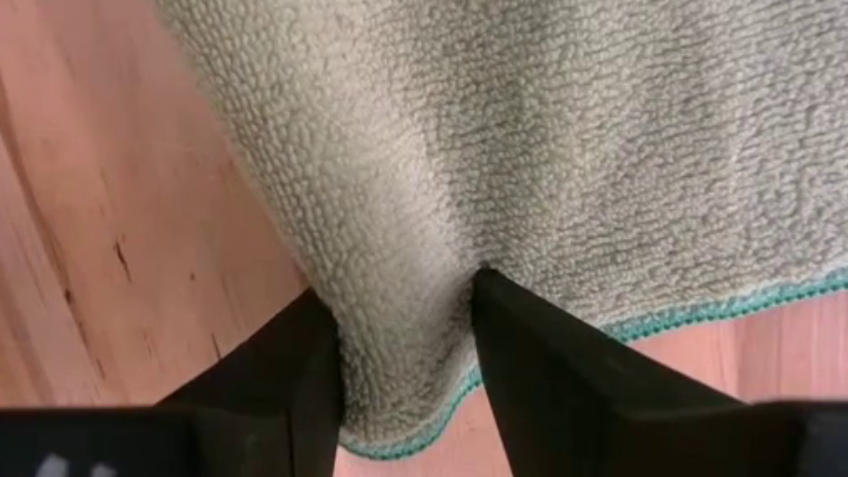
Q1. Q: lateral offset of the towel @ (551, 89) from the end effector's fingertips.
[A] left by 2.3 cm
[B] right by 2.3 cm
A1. [B]

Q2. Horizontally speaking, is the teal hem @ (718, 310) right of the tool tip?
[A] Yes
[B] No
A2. [A]

